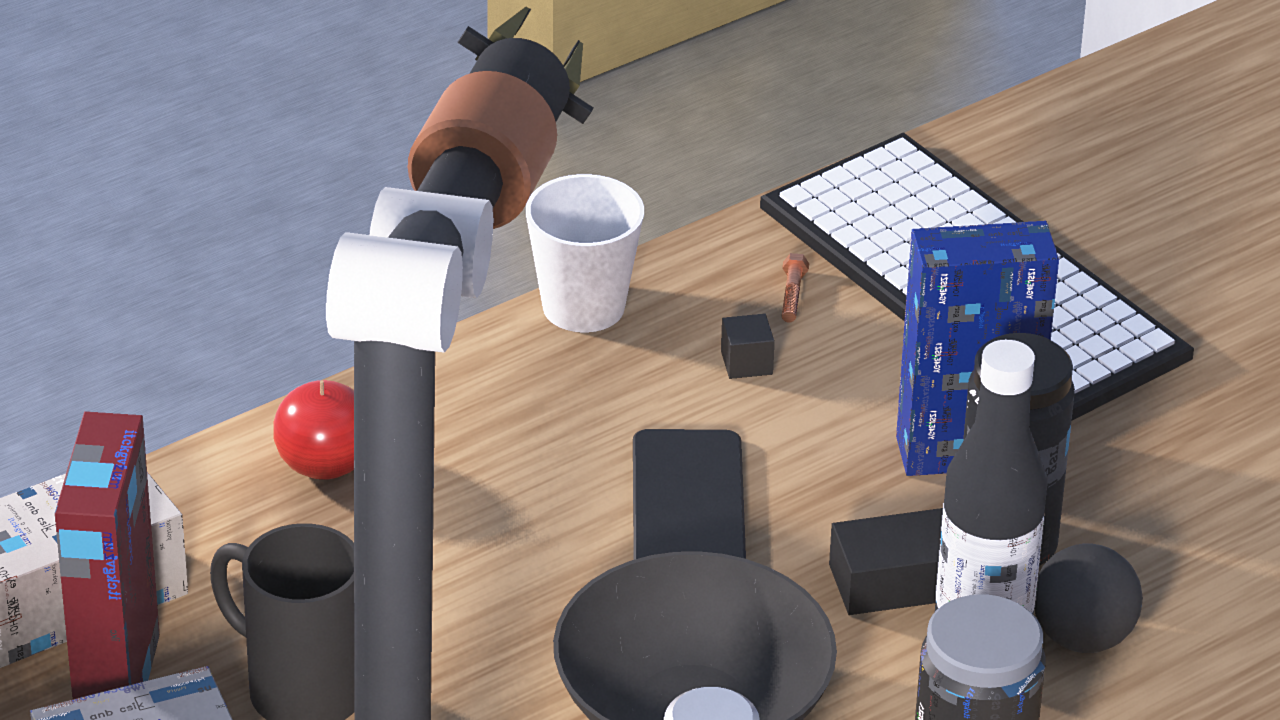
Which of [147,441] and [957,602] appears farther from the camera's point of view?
[147,441]

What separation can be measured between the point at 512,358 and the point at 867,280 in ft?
0.822

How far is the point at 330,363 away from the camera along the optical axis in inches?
155.43

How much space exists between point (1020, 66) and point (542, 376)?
173.7 centimetres

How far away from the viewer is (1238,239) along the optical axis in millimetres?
2842

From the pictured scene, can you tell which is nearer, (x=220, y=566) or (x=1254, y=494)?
(x=220, y=566)

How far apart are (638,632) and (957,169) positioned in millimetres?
550

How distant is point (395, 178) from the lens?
4.181 metres

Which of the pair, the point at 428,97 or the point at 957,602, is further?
the point at 428,97

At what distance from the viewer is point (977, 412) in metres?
2.396

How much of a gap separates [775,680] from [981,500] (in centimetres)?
17.7

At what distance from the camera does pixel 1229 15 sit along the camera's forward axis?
3.056 meters

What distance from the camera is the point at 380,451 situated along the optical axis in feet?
6.740

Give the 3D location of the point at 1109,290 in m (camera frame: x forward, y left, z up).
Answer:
(2.773, -0.318, 0.047)

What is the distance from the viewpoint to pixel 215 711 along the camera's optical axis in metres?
2.359

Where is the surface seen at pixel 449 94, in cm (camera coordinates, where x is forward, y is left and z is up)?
(226.8, 10.5, 14.7)

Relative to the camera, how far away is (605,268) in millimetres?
2709
